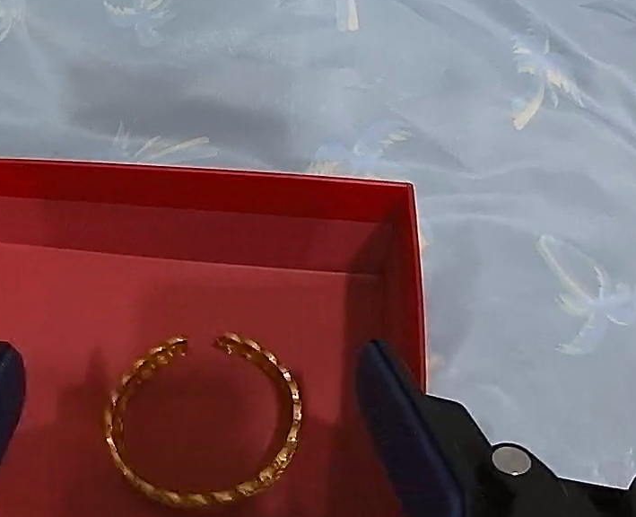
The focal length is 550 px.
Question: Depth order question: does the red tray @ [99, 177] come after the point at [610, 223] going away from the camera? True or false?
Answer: false

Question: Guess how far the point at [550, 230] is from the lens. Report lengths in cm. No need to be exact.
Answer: 20 cm

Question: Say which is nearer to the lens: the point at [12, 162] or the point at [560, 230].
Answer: the point at [12, 162]

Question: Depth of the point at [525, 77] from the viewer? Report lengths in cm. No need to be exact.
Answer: 21 cm

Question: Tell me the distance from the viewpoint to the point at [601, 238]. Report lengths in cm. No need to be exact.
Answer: 20 cm

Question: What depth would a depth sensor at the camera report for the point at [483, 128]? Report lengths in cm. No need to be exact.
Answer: 21 cm

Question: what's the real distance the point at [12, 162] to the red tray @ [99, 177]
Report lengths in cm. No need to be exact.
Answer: 3 cm

